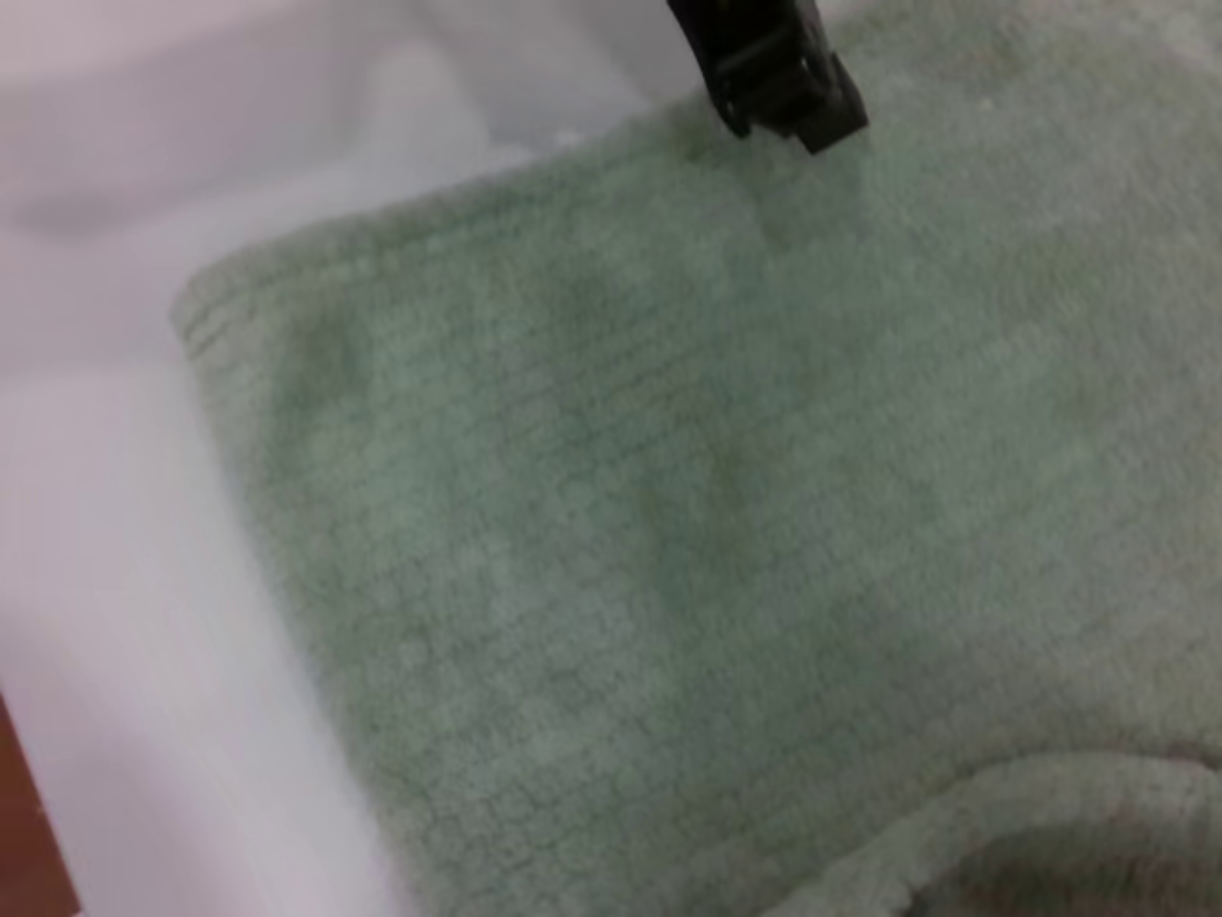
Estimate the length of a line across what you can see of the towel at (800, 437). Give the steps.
Physical span ≈ 21.0 cm
Opposite edges: (674, 111), (940, 797)
Span in pixels = √((940 - 674)² + (797 - 111)²) = 736 px
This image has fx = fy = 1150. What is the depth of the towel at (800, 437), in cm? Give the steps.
Distance = focal length · physical span / span in pixels = 1150 · 21.0 / 736 = 32.8 cm
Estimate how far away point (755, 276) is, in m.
0.335
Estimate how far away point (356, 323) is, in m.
0.318
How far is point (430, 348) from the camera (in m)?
0.320
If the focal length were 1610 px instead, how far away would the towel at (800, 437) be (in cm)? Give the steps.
Distance = focal length · physical span / span in pixels = 1610 · 21.0 / 736 = 45.9 cm
